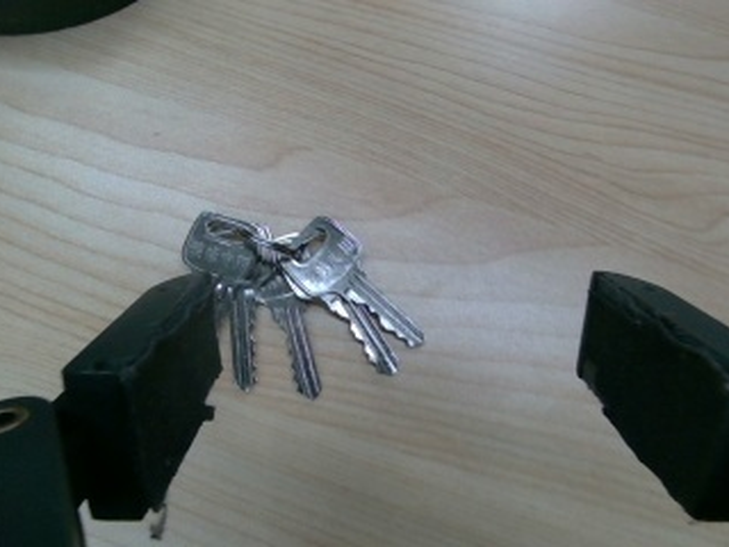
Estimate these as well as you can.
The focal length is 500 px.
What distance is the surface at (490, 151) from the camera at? 0.174 metres
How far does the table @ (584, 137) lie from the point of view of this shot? 0.177 metres
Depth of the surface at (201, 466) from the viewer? 0.145 metres
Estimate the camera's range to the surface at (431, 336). 0.158 metres
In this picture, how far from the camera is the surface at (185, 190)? 0.163 metres
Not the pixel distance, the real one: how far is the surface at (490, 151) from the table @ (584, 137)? 0.035 metres
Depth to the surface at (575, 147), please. 0.176 metres
